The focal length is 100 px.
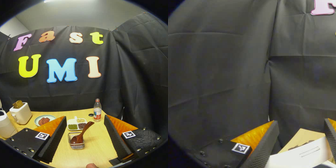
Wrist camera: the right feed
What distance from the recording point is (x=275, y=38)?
727 mm

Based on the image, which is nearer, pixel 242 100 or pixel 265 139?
pixel 265 139

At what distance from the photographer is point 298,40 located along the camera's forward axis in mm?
590

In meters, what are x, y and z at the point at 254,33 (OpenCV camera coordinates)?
(-0.015, -0.413, 0.681)

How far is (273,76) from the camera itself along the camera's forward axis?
2.554 feet

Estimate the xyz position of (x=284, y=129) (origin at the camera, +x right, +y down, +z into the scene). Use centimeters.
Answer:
(25.0, 47.4, 81.0)

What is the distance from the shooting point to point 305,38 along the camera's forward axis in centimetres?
54.7

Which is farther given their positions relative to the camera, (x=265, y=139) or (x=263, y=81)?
(x=263, y=81)

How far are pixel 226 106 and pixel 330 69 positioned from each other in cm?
72.7

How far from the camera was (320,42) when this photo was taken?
1.558 feet

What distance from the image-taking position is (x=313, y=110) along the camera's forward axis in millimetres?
580

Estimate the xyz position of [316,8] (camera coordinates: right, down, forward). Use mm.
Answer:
(379, -641, 442)

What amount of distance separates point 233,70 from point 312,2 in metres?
0.835

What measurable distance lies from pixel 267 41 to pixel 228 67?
384 millimetres

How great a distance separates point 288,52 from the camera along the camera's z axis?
65.9 cm

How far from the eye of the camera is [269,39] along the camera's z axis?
74.9 cm

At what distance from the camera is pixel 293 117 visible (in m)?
0.712

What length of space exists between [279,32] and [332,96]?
66.2 centimetres

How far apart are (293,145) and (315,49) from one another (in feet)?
2.403

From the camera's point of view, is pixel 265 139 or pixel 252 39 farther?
pixel 252 39

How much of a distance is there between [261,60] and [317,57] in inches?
16.03
